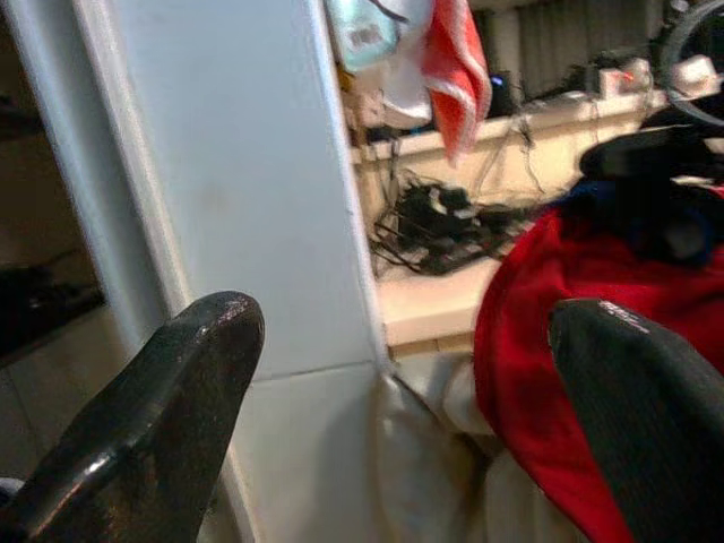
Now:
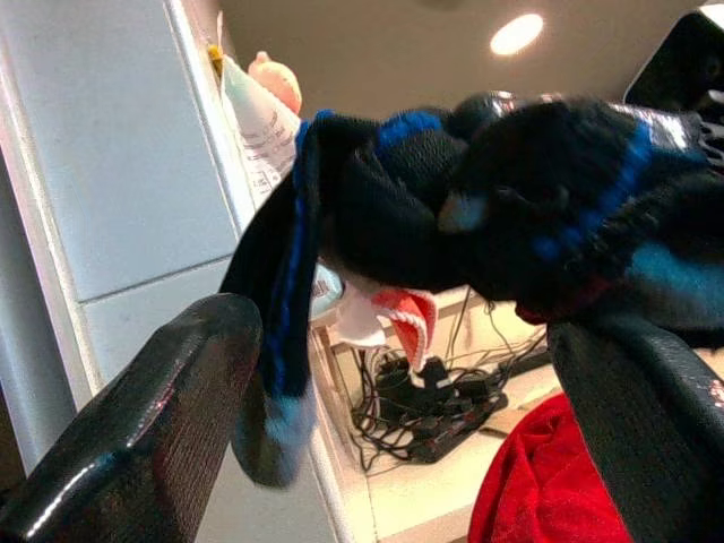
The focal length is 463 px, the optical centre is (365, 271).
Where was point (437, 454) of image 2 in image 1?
[448, 268]
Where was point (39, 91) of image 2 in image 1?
out of view
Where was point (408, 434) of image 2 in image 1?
[423, 252]
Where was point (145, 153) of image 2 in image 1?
out of view
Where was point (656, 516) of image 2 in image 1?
on the gripper
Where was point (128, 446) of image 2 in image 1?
on the gripper
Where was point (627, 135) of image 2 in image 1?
moved
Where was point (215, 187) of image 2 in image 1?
out of view
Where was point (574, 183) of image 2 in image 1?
moved
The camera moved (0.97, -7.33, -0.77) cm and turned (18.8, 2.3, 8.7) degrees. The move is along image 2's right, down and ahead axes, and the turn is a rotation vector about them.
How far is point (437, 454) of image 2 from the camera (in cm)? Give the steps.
Match in image 1: (448, 268)
Lens distortion: small
Without the rotation = (448, 268) rotated by (-18.8, -2.3, -8.7) degrees = (443, 412)
Shift in y = 412 − 454 = -42 px
Pixels from centre = 412 − 271 = 141 px
Depth = (focal length × move down − pixels from centre × move ahead) ÷ shift = (463 × (-7.33) − 141 × (-0.77)) ÷ (-42) = (-3393.79 − (-108.57)) ÷ (-42) = -3285.22 ÷ (-42) = 78.2 cm
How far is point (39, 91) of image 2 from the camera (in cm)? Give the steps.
Match in image 1: out of view, so can't triangulate
Depth ≈ 35.3 cm
